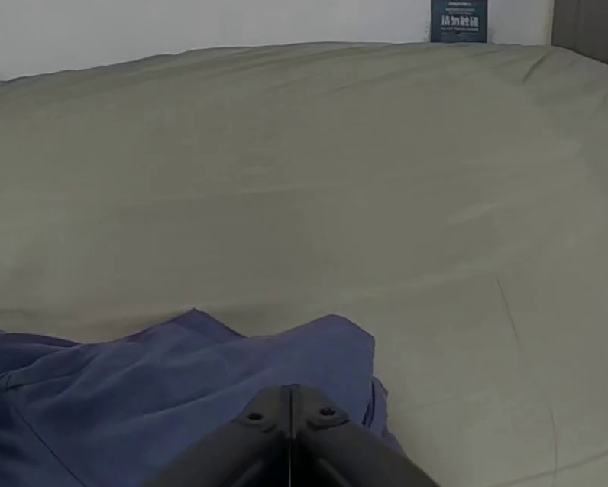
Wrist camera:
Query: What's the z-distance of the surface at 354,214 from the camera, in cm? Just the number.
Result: 43.0
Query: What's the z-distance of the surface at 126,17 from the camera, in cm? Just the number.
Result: 106.5
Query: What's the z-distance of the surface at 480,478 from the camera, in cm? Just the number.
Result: 22.5
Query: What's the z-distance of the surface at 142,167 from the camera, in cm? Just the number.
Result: 53.2
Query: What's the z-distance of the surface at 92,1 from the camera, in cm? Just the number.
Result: 102.6
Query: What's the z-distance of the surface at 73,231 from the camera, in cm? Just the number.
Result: 43.1
